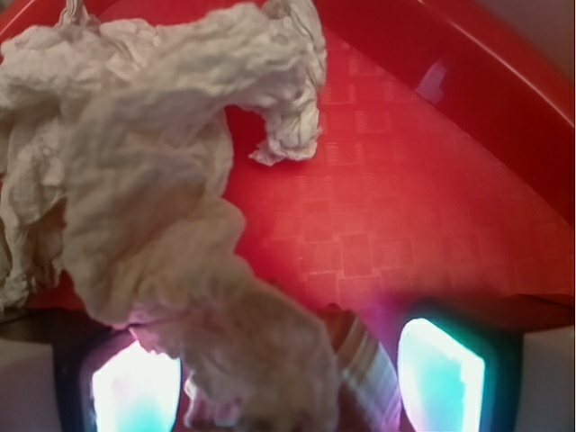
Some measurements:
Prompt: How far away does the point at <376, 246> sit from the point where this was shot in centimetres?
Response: Approximately 9.3 centimetres

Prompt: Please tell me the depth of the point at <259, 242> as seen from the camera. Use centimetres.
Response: Approximately 9.2 centimetres

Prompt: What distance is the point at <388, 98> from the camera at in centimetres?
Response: Approximately 10.1 centimetres

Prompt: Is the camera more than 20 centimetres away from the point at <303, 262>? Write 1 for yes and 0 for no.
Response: 0

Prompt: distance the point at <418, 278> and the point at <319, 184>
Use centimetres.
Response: Approximately 4.3 centimetres

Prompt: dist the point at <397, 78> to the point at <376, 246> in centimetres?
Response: Approximately 6.0 centimetres

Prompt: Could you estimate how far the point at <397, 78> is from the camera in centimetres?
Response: Approximately 10.2 centimetres

